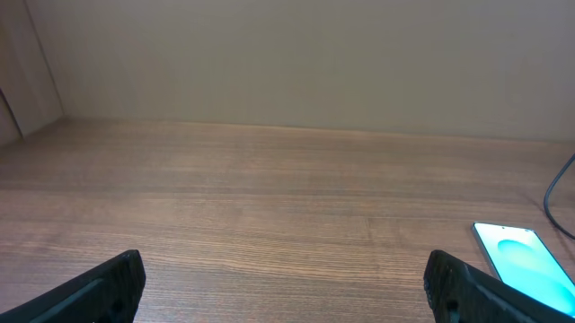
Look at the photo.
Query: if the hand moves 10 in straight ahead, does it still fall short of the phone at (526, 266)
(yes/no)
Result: no
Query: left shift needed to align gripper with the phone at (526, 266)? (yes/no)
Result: no
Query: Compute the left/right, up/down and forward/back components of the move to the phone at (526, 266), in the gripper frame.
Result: right 10.0 in / down 6.4 in / forward 6.2 in
